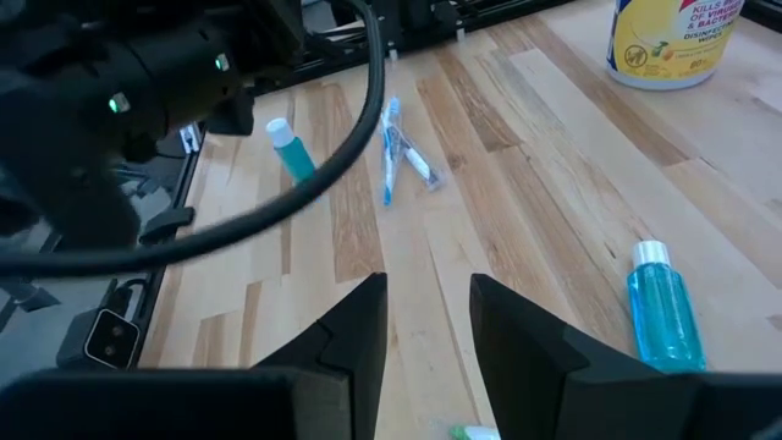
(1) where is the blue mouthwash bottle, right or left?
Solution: right
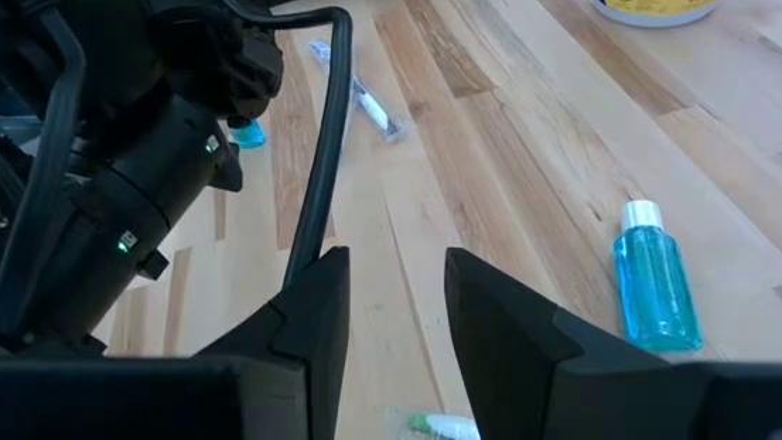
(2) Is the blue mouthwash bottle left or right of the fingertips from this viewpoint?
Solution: right
